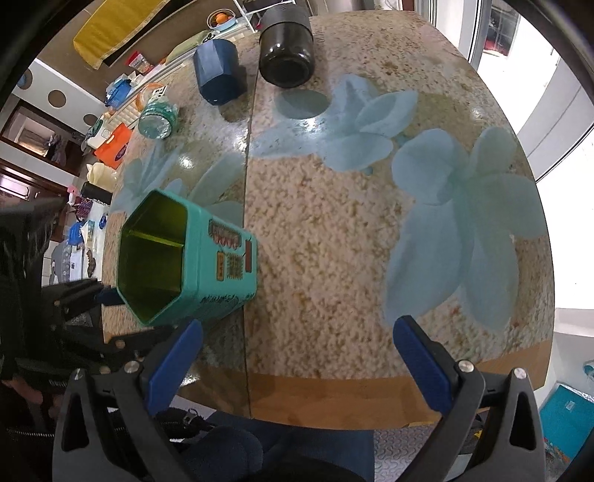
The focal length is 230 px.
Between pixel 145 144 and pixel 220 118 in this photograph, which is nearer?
pixel 220 118

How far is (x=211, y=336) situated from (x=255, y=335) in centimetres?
5.1

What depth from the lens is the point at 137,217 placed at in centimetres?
13.4

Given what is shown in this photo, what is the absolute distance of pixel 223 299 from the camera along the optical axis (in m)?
0.151

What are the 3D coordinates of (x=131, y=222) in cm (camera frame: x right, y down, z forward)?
(-12.3, -2.2, 13.4)

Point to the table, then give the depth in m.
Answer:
[371, 241], 0.176 m

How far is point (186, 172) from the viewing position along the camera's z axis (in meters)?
0.251

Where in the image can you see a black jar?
(286, 48)

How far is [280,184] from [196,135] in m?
0.165

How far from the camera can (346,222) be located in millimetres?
184

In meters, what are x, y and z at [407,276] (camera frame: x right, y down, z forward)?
(0.086, 0.018, 0.163)

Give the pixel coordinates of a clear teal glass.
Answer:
[158,119]

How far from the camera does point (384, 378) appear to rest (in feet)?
0.506

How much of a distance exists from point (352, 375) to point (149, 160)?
40.1cm

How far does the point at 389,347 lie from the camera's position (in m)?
0.158

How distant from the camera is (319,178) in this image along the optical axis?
19.8 cm

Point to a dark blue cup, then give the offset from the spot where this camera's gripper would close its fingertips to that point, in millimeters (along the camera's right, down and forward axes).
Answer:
[219, 71], offset (-100, -267, 76)

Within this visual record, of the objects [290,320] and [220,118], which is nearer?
[290,320]

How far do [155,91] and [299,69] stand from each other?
24.8 cm

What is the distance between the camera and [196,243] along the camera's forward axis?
0.119 m

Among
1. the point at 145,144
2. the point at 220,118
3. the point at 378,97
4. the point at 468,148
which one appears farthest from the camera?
the point at 145,144
